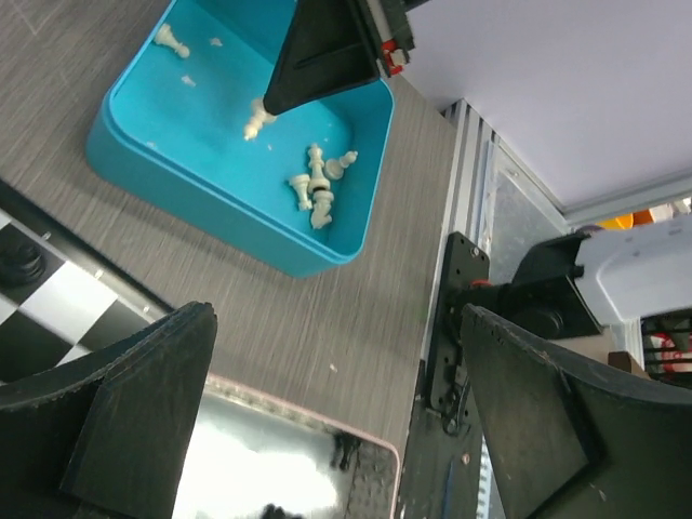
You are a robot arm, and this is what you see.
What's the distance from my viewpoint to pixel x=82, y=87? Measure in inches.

approximately 10.5 in

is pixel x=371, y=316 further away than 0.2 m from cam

yes

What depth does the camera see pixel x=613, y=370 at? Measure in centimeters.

approximately 8.9 cm

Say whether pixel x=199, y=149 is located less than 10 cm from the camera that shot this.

no

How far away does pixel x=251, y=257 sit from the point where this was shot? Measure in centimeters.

approximately 31.7 cm

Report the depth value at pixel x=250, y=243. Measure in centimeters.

approximately 29.9 cm

